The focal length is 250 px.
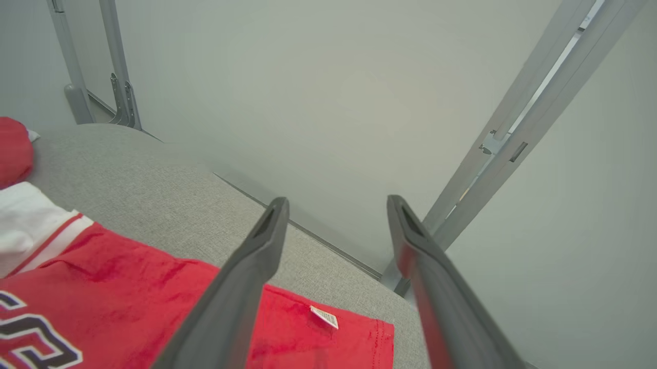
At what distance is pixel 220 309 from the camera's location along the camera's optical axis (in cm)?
6.2

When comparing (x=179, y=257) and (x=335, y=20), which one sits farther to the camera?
(x=335, y=20)

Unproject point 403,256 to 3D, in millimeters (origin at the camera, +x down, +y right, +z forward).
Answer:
(24, 24, 86)

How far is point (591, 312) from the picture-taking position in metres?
0.432

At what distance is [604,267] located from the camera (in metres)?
0.393

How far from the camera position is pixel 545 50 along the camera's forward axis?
317 mm

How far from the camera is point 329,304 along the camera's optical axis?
266 mm

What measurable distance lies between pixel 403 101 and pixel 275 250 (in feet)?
1.312

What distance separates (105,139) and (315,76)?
0.363 metres

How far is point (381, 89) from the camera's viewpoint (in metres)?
0.432

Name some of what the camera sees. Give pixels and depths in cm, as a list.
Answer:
- garment [128,307]: 19.6 cm

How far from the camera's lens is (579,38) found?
29.7 centimetres

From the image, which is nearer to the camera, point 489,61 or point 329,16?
point 489,61

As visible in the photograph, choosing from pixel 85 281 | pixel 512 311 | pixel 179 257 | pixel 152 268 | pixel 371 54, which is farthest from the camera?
pixel 512 311

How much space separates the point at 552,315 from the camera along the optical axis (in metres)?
0.469

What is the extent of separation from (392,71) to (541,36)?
0.193m

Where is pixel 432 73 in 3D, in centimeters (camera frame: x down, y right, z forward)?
(-17.2, 15.5, 38.8)

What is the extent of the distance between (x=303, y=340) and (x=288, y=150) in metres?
0.424
